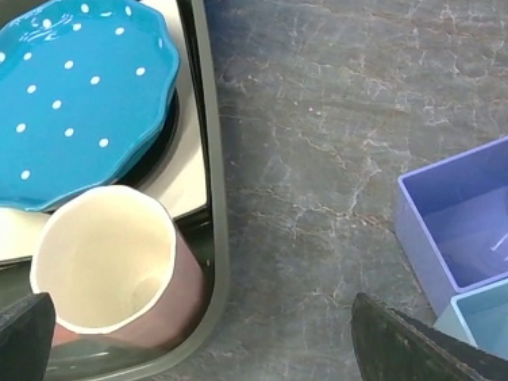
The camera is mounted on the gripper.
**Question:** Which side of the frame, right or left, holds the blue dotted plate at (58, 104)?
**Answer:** left

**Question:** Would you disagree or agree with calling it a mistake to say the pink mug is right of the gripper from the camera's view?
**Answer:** agree

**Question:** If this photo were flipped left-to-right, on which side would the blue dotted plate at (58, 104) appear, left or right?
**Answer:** right

